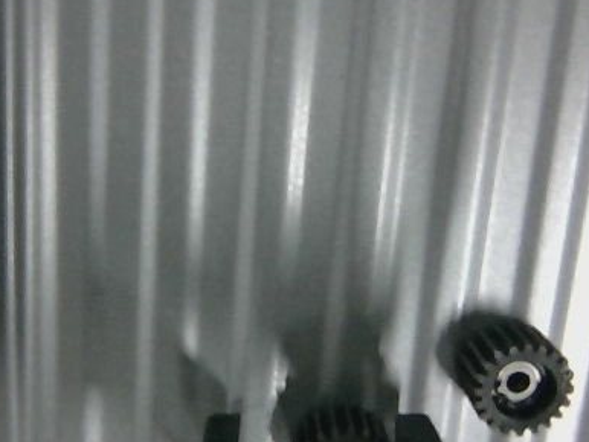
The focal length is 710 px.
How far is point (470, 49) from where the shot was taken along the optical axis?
14.3 centimetres

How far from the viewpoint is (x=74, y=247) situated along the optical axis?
0.15m

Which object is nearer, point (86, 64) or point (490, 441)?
point (86, 64)

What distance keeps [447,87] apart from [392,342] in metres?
0.06

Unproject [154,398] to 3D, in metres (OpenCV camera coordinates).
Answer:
(-0.031, 0.039, 0.156)

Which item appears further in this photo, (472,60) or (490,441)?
(490,441)

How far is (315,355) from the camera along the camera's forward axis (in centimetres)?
15.6

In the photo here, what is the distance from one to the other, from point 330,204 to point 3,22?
0.07 meters

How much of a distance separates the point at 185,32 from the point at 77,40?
0.84 inches

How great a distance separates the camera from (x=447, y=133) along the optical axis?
0.15 meters

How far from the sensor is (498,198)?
0.15 metres

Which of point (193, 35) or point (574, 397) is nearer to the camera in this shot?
point (193, 35)

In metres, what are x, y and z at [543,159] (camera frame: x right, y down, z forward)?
(0.052, -0.013, 0.150)

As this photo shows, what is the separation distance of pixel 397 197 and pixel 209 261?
0.04 meters

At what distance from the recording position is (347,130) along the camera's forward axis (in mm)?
145

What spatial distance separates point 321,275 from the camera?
0.499ft

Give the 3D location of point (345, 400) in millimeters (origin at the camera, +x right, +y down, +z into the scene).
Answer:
(11, 40, 159)

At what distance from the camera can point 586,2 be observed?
142 mm

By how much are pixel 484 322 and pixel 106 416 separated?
0.09 meters

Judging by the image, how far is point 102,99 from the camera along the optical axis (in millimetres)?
140

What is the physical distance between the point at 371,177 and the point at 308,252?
2.0 cm
